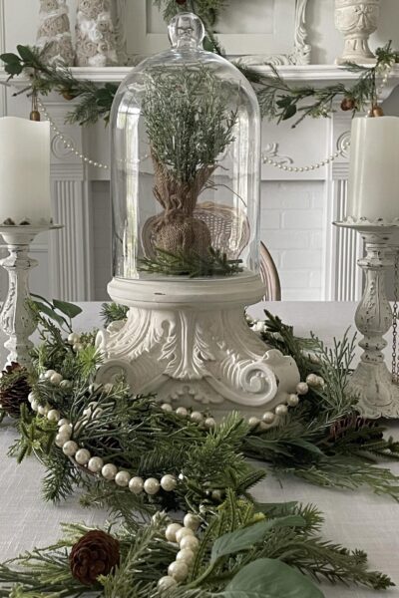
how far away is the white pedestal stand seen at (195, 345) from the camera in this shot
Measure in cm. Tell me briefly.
The white pedestal stand seen at (195, 345) is at a depth of 155.9 centimeters.
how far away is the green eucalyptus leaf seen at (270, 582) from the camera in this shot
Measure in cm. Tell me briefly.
The green eucalyptus leaf seen at (270, 582) is at a depth of 104.7 centimeters.
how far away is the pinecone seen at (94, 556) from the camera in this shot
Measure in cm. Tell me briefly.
The pinecone seen at (94, 556) is at a depth of 114.3 centimeters.
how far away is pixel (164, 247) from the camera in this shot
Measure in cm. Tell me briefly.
Pixel (164, 247) is at a depth of 161.9 centimeters.
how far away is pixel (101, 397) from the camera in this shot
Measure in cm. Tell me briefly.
Pixel (101, 397) is at a depth of 140.3 centimeters.
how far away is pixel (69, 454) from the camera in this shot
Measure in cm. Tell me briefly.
Pixel (69, 454) is at a depth of 135.7 centimeters.
